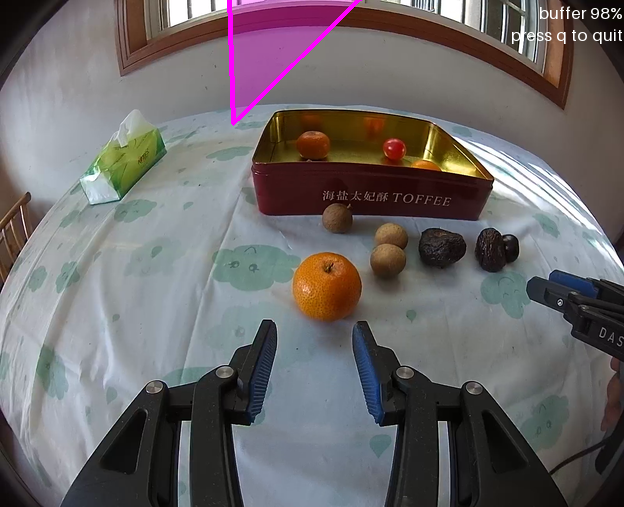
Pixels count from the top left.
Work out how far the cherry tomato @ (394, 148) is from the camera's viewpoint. 267 millimetres
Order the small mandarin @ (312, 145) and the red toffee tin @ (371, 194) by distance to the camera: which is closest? the red toffee tin
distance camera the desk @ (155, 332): 136 millimetres
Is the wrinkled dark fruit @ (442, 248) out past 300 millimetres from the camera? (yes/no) no
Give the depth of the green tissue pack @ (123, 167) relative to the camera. 233 millimetres
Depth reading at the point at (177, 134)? 390 millimetres
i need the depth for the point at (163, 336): 135 millimetres
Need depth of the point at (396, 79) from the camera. 481 millimetres
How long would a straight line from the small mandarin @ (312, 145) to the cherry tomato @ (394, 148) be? 104 millimetres
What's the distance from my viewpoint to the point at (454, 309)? 148 millimetres
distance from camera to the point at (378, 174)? 177 millimetres
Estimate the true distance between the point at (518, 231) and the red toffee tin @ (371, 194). 196 millimetres
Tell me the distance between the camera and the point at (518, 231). 205 millimetres
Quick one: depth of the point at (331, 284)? 128 millimetres
